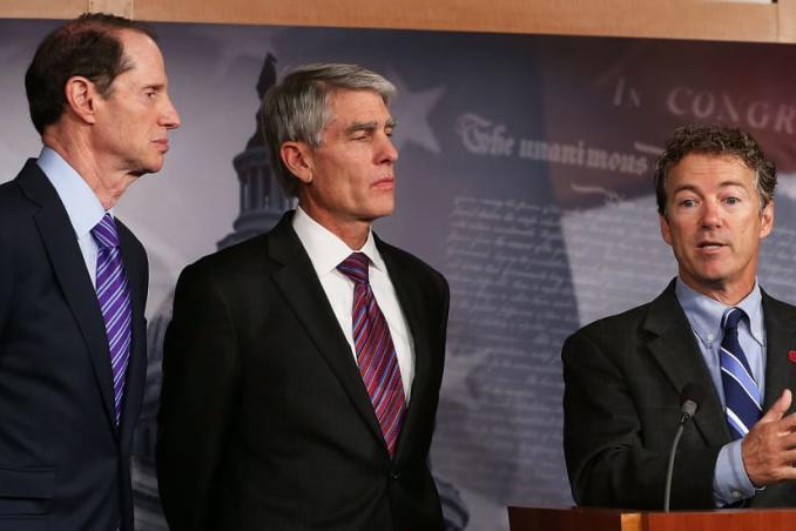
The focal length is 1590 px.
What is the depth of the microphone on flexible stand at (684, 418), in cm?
285.5
